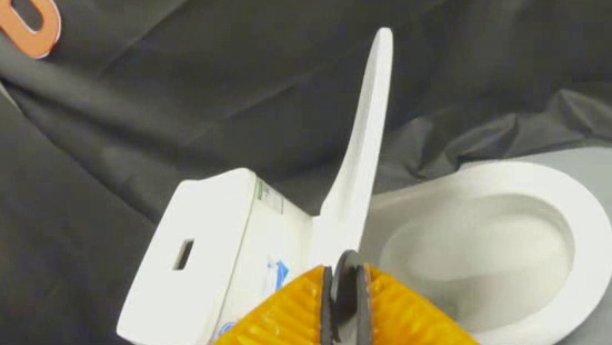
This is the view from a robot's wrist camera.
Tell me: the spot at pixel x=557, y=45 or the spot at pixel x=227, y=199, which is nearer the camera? the spot at pixel x=227, y=199
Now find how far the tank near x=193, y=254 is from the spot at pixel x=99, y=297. about 1.046 m
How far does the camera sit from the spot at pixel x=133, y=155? about 1.395 m
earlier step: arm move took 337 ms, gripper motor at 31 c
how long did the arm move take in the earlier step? 337 ms
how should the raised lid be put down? lower it slowly and gently
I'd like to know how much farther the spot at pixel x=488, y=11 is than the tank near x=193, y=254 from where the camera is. about 0.222 m
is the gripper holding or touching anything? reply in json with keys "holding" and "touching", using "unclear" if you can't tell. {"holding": "unclear", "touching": "unclear"}
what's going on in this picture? a gripper with orange fingers is in front of a small white toilet with its lid up, with black fabric behind it.
